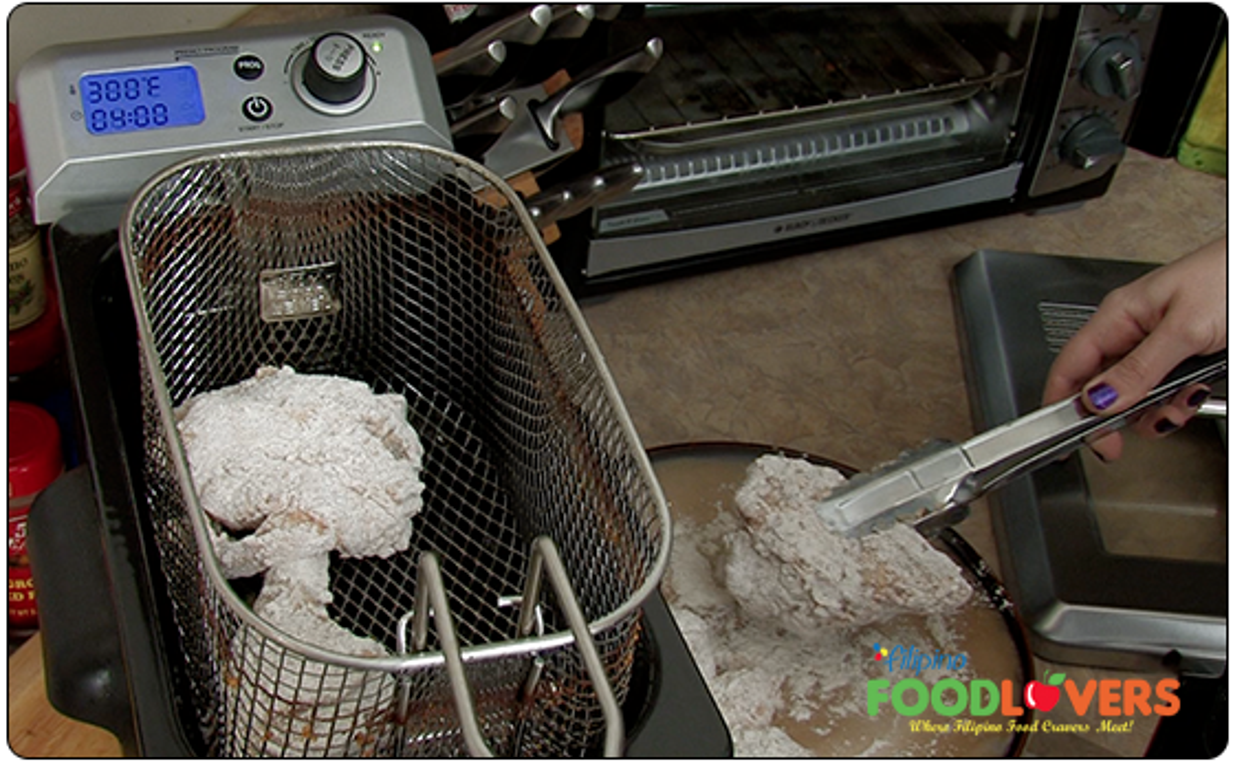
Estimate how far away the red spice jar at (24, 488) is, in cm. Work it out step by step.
Opposite edges: (36, 404), (36, 630)
Real size: about 12.7 cm
Size in pixels = 630 - 404 = 226 px
Focal length: about 1170 px
Depth = focal length * real size / size in pixels = 1170 * 12.7 / 226 = 65.7 cm
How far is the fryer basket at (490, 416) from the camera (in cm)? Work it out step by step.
Opposite edges: (394, 142), (394, 756)
Real size: about 28.6 cm
Size in pixels = 756 - 142 = 614 px
Depth = focal length * real size / size in pixels = 1170 * 28.6 / 614 = 54.5 cm
